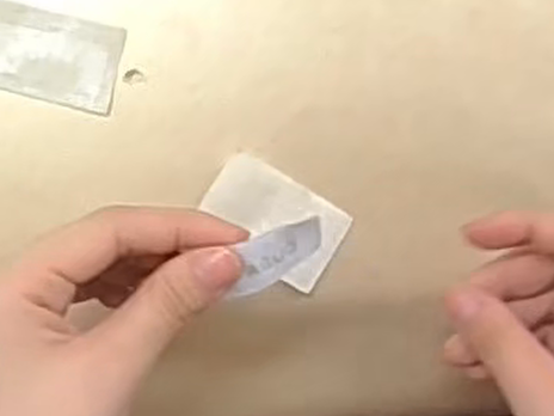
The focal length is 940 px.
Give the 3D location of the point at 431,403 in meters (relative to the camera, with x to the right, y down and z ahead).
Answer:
(0.062, 0.078, 0.380)

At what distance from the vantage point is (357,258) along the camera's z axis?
0.37 metres

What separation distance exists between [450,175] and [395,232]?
3.1 centimetres

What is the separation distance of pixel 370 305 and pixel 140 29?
5.58 inches

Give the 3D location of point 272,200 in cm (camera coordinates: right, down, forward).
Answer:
(-0.2, -0.3, 36.7)

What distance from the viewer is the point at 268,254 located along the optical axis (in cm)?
29.7

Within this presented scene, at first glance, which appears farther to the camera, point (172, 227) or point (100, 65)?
point (100, 65)

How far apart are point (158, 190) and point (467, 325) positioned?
0.425 feet

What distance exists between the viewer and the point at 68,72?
36.5 centimetres

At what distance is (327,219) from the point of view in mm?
371

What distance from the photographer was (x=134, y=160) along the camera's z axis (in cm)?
36.8

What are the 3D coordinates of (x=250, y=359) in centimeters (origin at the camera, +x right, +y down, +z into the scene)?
(-1.1, 5.9, 36.9)

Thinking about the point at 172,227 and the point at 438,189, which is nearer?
the point at 172,227

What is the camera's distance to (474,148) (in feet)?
1.23

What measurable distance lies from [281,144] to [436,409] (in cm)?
12.3

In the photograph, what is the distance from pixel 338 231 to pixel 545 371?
4.03 inches

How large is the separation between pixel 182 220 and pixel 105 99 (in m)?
0.10

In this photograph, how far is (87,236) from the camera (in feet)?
0.91

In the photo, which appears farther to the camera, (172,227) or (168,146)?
(168,146)

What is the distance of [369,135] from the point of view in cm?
37.2

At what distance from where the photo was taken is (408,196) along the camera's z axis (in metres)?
0.37
